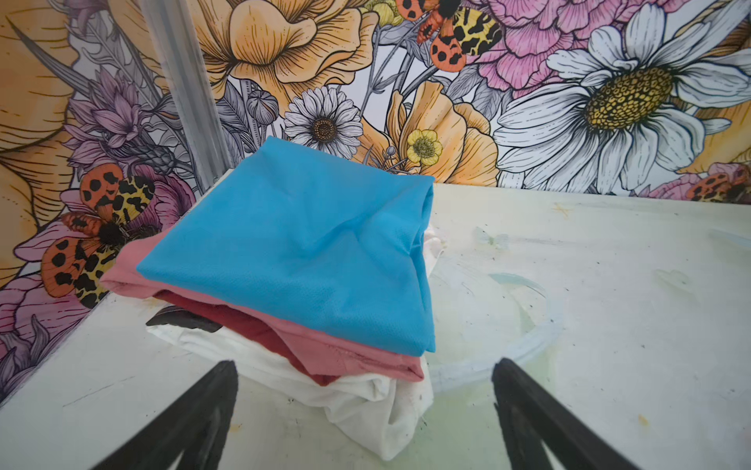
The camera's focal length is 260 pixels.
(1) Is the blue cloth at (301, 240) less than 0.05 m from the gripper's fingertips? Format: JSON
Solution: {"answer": false}
